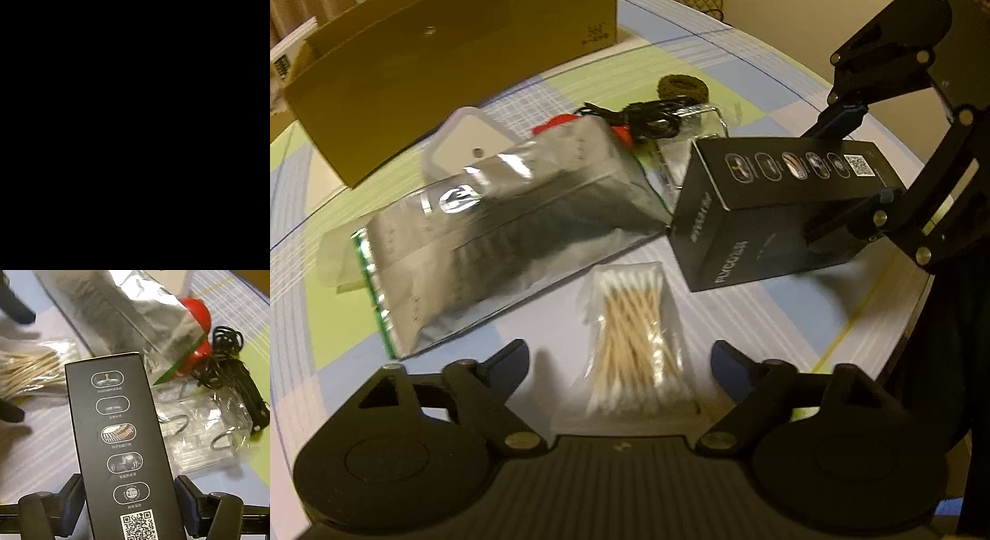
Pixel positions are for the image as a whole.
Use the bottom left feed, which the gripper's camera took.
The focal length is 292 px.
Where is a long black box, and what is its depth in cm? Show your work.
Position in the image: (121, 439)
Edges: (82, 473), (166, 455)
Apparent size = √((166 - 82)² + (473 - 455)²) = 86 px
Actual size ≈ 3.7 cm
Distance = focal length × actual size / apparent size = 292 × 3.7 / 86 = 12.6 cm
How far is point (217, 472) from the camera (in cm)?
22.0
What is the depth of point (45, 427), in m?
0.22
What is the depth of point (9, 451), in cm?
20.7
